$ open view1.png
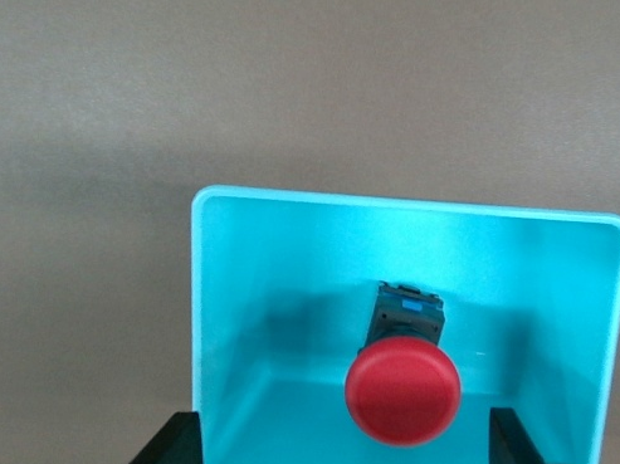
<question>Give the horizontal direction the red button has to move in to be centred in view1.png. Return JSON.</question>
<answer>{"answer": "left"}</answer>
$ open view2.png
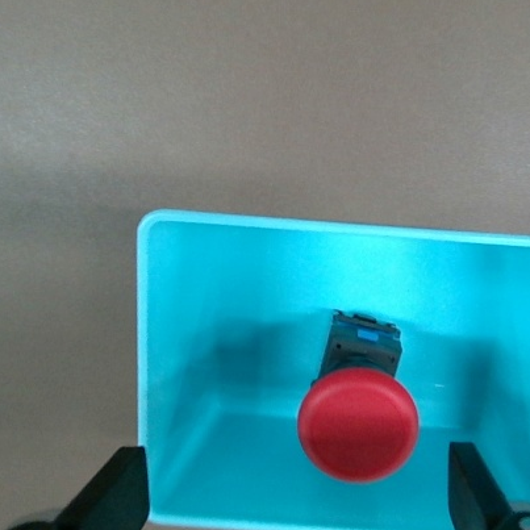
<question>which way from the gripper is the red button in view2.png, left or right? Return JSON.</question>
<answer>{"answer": "right"}</answer>
